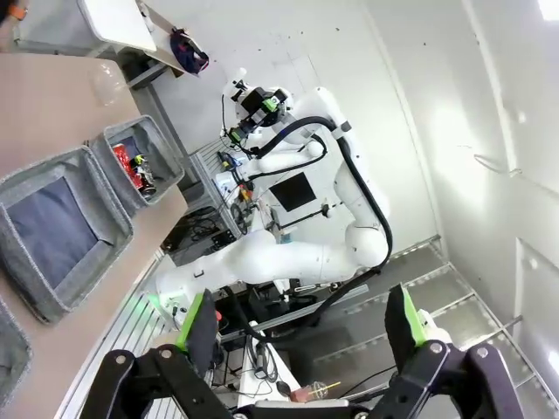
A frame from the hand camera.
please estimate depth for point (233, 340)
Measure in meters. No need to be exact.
That's 1.20m.
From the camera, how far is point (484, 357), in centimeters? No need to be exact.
The camera is 8cm from point (484, 357).
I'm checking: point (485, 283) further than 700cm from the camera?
no
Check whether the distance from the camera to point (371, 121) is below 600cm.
yes
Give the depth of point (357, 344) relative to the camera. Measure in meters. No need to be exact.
About 3.12m from the camera.
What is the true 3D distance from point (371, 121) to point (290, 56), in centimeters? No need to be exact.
The distance is about 117cm.
